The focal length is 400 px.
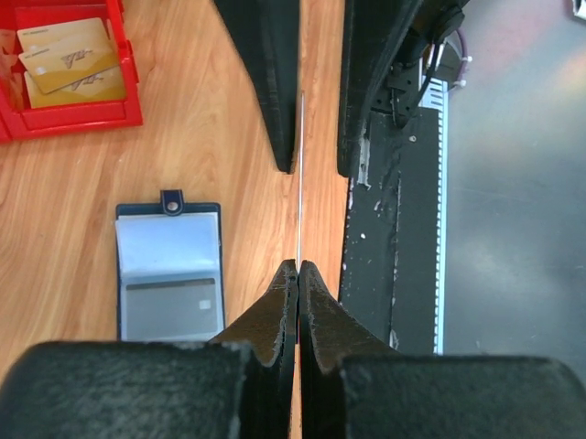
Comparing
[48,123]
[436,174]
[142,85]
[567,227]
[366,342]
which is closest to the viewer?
[366,342]

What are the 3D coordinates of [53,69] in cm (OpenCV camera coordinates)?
(-25.2, -15.9, 42.0)

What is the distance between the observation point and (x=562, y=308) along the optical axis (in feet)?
1.65

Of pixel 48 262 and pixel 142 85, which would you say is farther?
pixel 142 85

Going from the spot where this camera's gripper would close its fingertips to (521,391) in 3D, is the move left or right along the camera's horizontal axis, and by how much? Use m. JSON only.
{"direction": "right", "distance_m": 0.016}

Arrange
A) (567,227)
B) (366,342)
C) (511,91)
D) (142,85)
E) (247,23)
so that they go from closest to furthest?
(366,342)
(247,23)
(142,85)
(567,227)
(511,91)

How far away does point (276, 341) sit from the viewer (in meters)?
0.08

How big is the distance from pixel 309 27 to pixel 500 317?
0.45 m

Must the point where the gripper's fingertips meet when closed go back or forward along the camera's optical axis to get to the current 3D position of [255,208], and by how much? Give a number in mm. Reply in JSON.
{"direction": "forward", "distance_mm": 299}

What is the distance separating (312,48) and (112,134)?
0.27 m

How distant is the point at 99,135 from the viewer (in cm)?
42.8

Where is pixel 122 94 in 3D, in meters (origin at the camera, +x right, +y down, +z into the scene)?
(-0.185, -0.135, 0.432)

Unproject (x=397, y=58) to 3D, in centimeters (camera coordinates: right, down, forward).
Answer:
(13.8, -21.2, 51.6)

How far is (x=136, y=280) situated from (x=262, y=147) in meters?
0.20

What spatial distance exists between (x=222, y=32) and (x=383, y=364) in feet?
1.74

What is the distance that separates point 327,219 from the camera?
46.4 cm

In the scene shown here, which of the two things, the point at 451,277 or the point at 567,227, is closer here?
the point at 451,277

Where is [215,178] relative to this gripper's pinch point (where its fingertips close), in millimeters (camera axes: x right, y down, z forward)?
(-88, -64, 296)

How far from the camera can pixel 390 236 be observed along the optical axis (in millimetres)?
471

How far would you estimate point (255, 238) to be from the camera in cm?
44.0

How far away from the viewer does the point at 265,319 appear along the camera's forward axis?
9.0 centimetres

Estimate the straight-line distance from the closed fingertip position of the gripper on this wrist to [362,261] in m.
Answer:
0.32

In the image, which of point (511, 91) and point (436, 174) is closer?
point (436, 174)

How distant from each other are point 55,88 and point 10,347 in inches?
10.23

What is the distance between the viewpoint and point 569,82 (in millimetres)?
607

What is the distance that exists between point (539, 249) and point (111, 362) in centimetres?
59.6

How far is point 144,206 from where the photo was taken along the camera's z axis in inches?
15.90
